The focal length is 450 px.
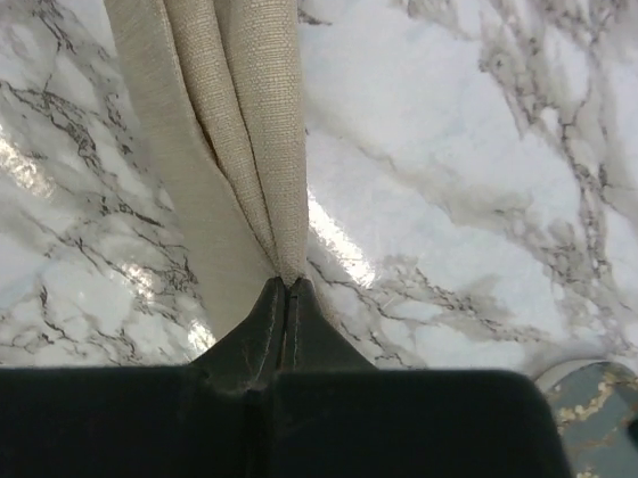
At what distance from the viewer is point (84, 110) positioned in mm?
184

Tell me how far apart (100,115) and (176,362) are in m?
0.123

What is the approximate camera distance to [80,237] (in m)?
0.197

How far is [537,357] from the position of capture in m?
0.283

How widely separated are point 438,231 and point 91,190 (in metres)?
0.171

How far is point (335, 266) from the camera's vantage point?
0.232m

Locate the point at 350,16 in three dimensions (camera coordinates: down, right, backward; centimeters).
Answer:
(-10.0, 1.4, -19.9)

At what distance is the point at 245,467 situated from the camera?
0.061 metres

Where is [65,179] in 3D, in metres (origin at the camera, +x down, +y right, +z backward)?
(-0.026, -0.109, -0.189)

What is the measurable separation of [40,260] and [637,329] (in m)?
0.354

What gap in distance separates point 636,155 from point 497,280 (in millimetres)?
109

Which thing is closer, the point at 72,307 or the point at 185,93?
the point at 185,93

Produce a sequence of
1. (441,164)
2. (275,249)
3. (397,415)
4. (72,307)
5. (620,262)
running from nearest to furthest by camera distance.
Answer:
1. (397,415)
2. (275,249)
3. (72,307)
4. (441,164)
5. (620,262)

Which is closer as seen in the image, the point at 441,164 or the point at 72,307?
the point at 72,307

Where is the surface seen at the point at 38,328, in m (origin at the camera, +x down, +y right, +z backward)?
(0.041, -0.130, -0.204)

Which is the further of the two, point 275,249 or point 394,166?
point 394,166

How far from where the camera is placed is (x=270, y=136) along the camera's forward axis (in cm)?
11.6

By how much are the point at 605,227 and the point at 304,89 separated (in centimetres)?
19.9

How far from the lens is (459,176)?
0.235 metres

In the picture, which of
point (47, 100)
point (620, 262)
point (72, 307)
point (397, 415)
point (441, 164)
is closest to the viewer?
point (397, 415)

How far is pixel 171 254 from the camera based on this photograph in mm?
209

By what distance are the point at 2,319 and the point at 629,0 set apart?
1.136ft

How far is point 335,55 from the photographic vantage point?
20.2cm
